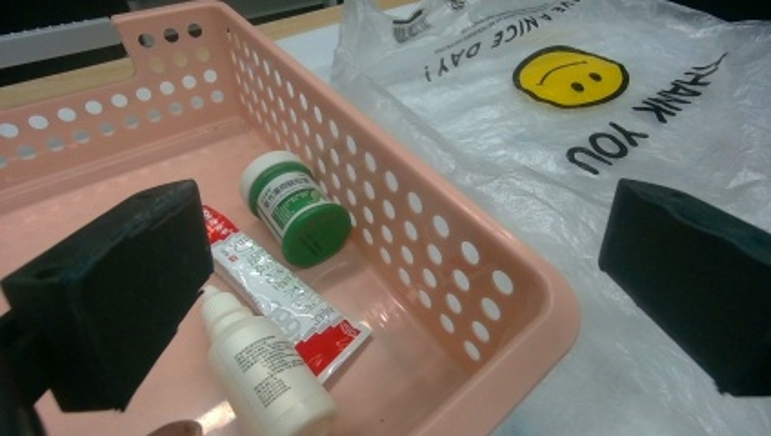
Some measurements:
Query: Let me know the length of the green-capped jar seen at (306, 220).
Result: I'd put the green-capped jar seen at (306, 220) at 6.6 cm.
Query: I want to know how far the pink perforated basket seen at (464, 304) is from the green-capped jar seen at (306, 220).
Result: Approximately 8.5 cm.
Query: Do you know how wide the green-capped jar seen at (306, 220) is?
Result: About 3.2 cm across.
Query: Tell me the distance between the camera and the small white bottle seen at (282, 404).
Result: About 13.8 cm.
